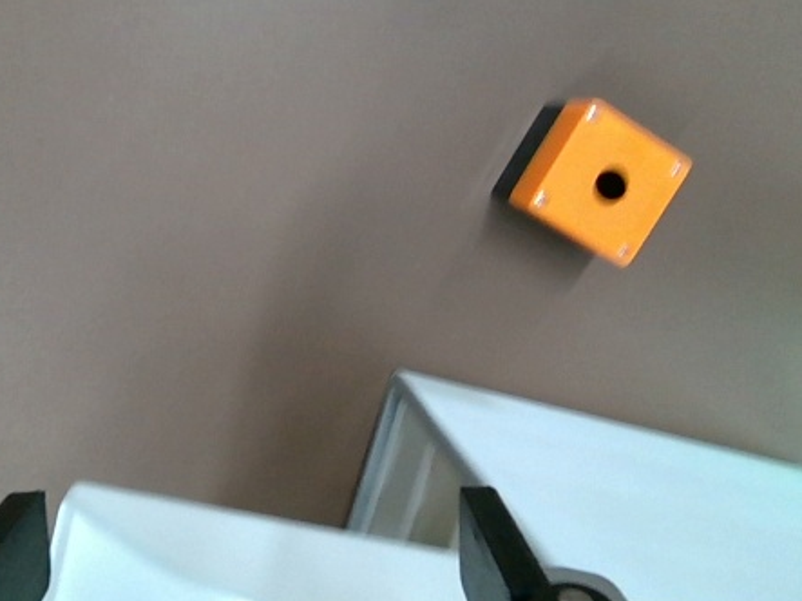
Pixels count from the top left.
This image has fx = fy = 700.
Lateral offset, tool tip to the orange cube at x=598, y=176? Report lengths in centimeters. right by 19.6 centimeters
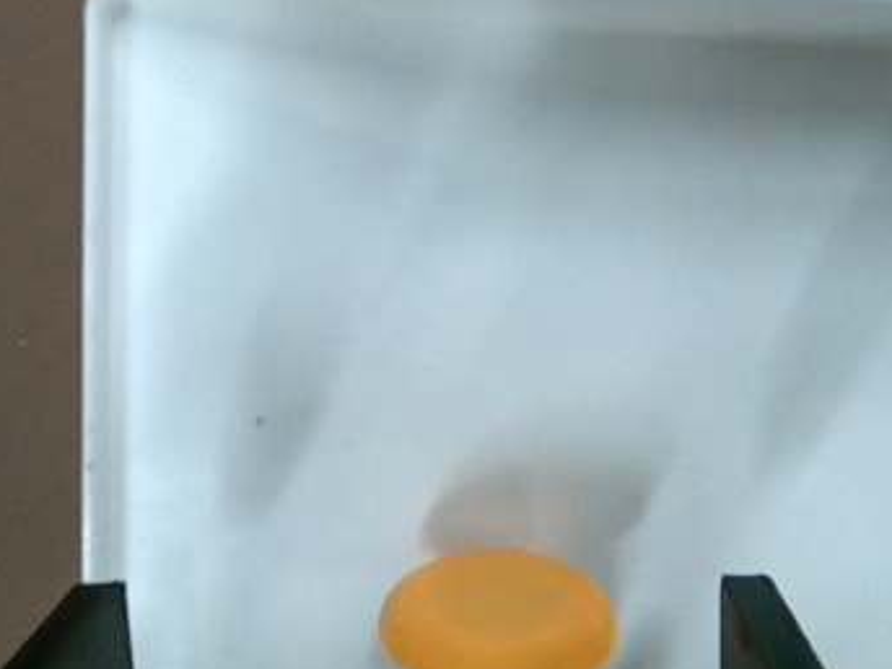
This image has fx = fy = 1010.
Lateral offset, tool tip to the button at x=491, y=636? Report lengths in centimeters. right by 1.1 centimeters
